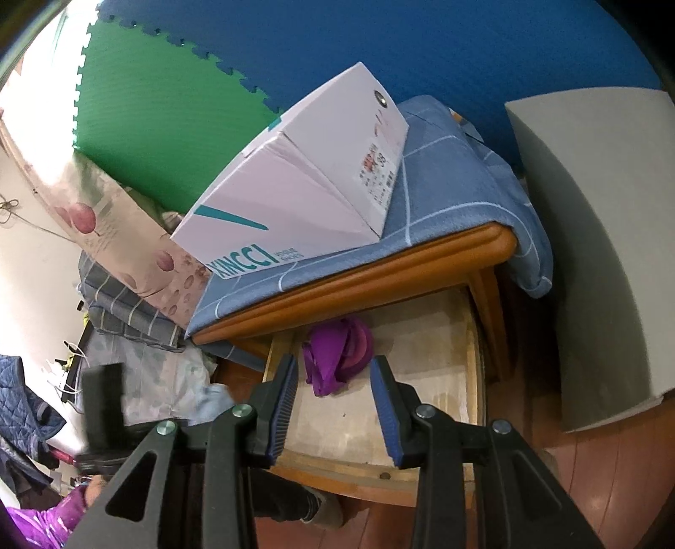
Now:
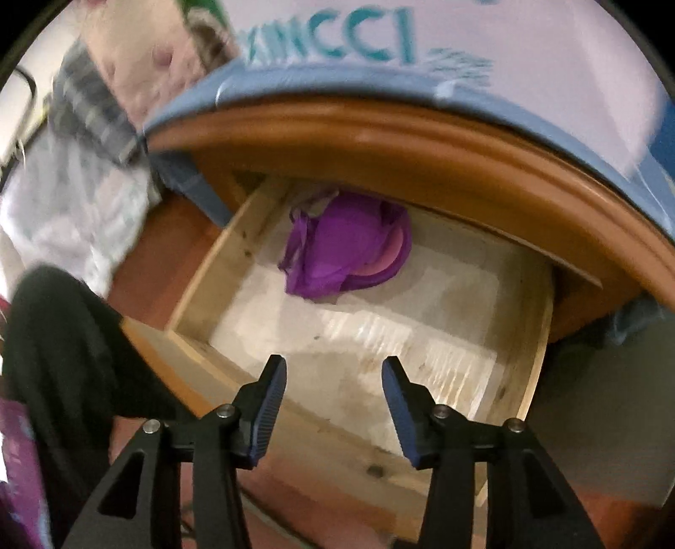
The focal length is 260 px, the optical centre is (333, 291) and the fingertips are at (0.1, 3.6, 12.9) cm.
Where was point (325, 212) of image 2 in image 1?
[312, 338]
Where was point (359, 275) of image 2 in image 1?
[352, 366]
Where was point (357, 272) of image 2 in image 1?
[348, 364]
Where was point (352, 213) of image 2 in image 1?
[327, 331]
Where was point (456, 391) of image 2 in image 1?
[444, 406]
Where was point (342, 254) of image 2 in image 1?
[328, 359]
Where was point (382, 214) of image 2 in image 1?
[343, 323]
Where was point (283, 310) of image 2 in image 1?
[320, 408]
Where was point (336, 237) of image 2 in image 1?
[321, 351]
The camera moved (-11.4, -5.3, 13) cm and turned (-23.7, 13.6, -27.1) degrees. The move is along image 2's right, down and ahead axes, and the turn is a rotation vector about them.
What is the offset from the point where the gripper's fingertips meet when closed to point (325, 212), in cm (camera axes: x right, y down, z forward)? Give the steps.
In image 1: (312, 338)
Lens distortion: small
Without the rotation = (312, 338) rotated by (23.7, -13.6, 27.1) degrees = (253, 200)
Parallax in x = 253 - 325 = -72 px
Pixels from centre = 253 - 333 = -80 px
Depth = (focal length * move right - pixels from centre * move ahead) / parallax = (260 * (-11.4) - (-80) * 13) / (-72) = (-2964 - (-1040)) / (-72) = -1924 / (-72) = 26.7 cm
Right of the camera ~ -0.8 cm
Down from the camera ~ -8.5 cm
From the fingertips = (right, down, depth) - fingertips = (-0.8, -8.5, 26.7) - (0.1, 3.6, 12.9) = (-0.9, -12.1, 13.8) cm
Is that point where the fingertips would close? no
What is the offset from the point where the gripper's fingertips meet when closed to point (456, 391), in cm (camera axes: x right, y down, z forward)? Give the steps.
In image 1: (444, 406)
Lens distortion: too large to triangulate
Depth by eye ~ 24.0 cm
Right of the camera ~ 13.2 cm
Down from the camera ~ 10.6 cm
From the fingertips = (right, down, depth) - fingertips = (13.2, 10.6, 24.0) - (0.1, 3.6, 12.9) = (13.1, 7.0, 11.1) cm
Is that point where the fingertips would close? no
